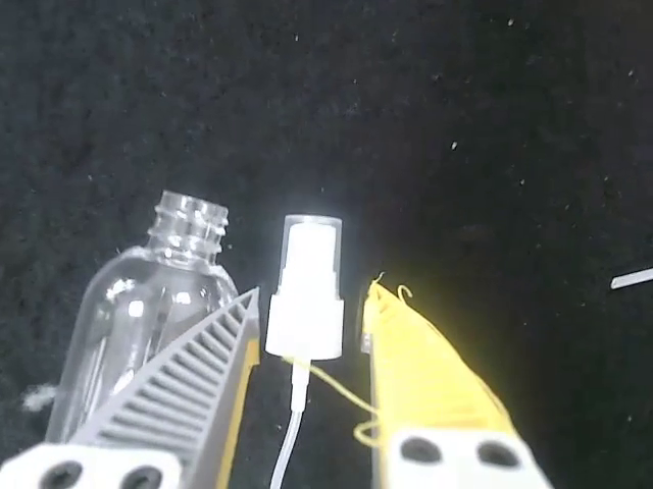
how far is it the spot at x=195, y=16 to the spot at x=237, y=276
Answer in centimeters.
Straight line: 8.6 centimeters.
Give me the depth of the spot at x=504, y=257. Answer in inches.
Approximately 6.2 inches.
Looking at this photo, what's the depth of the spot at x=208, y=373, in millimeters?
98 millimeters, roughly.
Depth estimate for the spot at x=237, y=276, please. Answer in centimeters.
15.2 centimeters, roughly.
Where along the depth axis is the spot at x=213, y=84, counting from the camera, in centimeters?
Roughly 15.2 centimeters.
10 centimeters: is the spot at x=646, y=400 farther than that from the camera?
yes
